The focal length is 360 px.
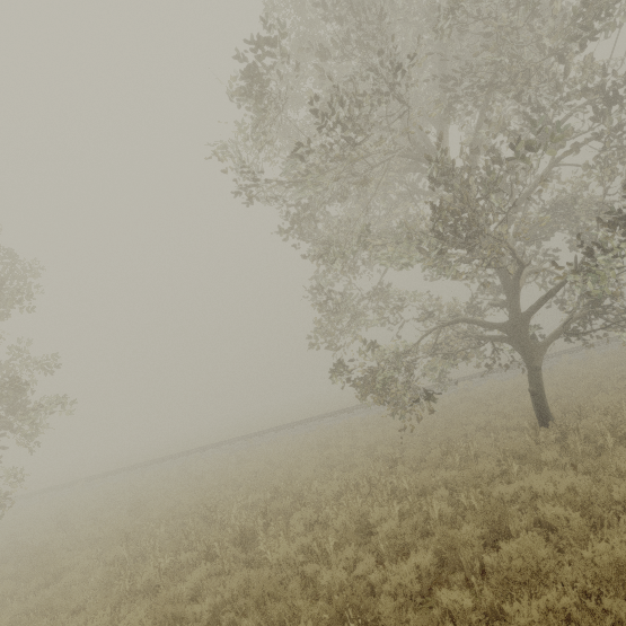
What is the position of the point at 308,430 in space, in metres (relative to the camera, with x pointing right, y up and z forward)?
(-0.32, -7.89, 23.69)

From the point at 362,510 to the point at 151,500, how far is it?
12177 mm

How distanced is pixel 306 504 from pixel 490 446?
19.8ft

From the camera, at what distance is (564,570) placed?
15.9 feet

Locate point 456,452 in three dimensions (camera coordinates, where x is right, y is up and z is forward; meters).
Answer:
(4.14, -4.08, 10.33)

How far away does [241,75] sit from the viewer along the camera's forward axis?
8765 mm

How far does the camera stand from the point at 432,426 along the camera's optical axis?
15677 mm

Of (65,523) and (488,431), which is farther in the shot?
(65,523)

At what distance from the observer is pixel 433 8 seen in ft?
33.7

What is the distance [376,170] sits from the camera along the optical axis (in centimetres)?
1331

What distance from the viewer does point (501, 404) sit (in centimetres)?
1556

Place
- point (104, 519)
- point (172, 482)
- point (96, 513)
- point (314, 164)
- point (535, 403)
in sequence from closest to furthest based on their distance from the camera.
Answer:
1. point (314, 164)
2. point (535, 403)
3. point (104, 519)
4. point (96, 513)
5. point (172, 482)

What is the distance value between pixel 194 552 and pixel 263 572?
98.1 inches

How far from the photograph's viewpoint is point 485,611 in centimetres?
467

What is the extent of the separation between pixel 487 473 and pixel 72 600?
10.2 metres

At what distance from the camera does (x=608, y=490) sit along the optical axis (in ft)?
22.2

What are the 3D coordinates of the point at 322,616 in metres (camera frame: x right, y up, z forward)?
(0.12, -4.31, 4.92)

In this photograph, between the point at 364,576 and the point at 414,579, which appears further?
the point at 364,576

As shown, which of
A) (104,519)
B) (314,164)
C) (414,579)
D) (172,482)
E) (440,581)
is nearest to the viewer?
(414,579)

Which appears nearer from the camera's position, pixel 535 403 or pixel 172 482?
pixel 535 403
